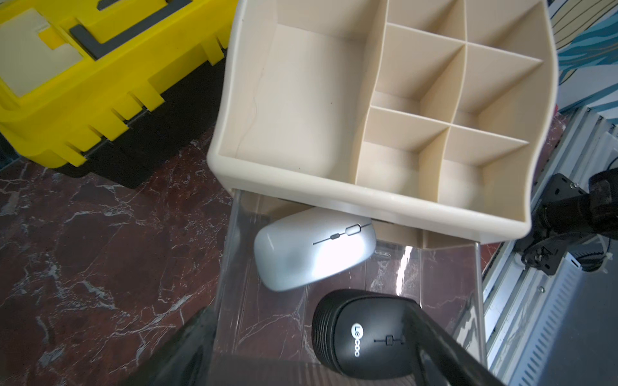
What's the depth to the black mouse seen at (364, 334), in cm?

16.4 cm

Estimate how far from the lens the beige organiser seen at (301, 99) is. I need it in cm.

17.3 cm

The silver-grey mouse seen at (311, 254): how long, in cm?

10.7 cm

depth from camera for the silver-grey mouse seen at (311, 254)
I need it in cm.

18.0 cm

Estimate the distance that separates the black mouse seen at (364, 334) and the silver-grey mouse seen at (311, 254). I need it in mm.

68 mm

